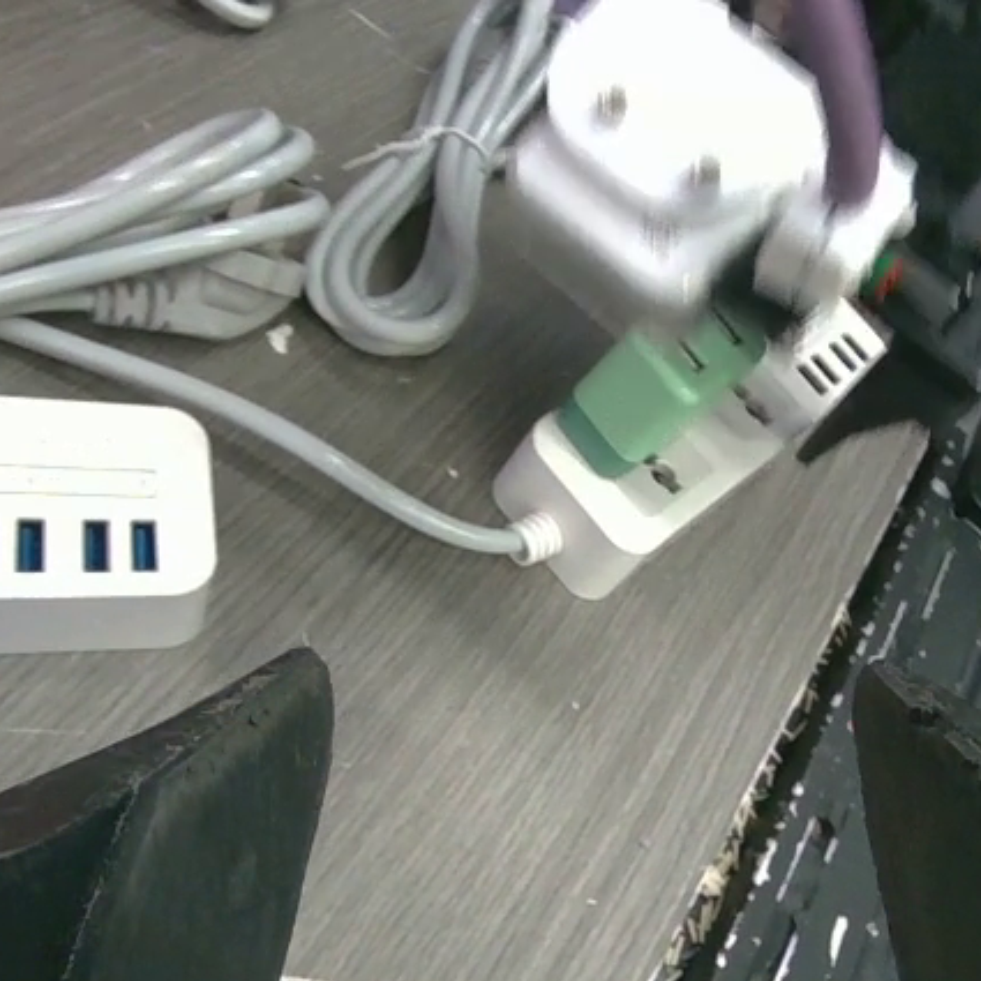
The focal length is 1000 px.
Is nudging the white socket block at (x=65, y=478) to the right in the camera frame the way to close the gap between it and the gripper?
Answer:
Yes
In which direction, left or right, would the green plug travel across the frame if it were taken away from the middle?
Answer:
Right
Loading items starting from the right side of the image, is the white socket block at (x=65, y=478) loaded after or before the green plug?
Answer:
After
